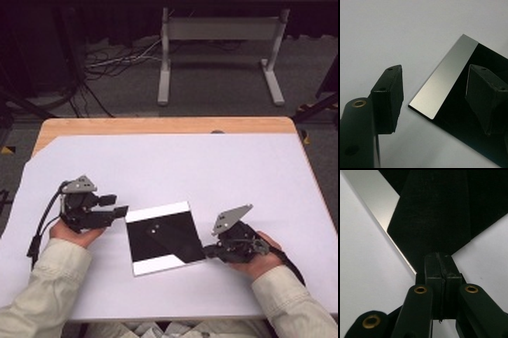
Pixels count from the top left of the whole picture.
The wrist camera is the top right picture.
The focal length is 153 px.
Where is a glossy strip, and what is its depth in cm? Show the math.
Position in the image: (446, 79)
Edges: (435, 69), (456, 81)
Apparent size = √((456 − 435)² + (81 − 69)²) = 24 px
Actual size ≈ 3.0 cm
Distance = focal length × actual size / apparent size = 153 × 3.0 / 24 = 19.1 cm
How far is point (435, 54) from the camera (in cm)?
21.3
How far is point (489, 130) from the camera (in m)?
0.083
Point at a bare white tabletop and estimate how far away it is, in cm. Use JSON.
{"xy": [347, 34], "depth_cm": 19.8}
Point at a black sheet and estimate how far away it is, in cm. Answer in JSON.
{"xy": [495, 66], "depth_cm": 22.5}
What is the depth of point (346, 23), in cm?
20.9
